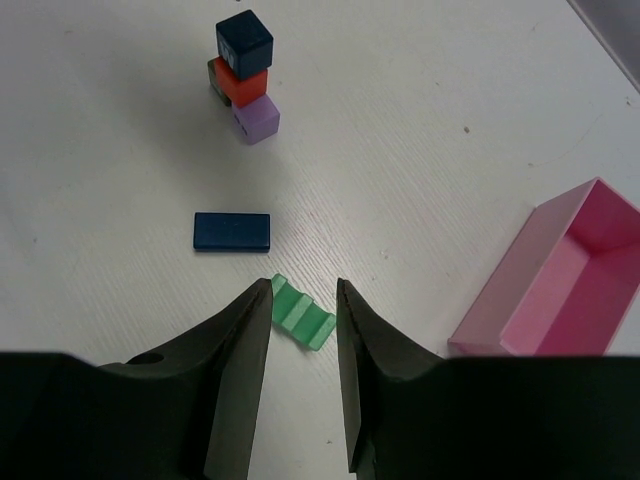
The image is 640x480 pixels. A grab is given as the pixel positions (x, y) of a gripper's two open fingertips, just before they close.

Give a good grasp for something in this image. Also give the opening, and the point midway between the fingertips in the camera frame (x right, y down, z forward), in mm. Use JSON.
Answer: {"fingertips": [[232, 265], [233, 204]], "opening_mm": 51, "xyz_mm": [-72, -9, 322]}

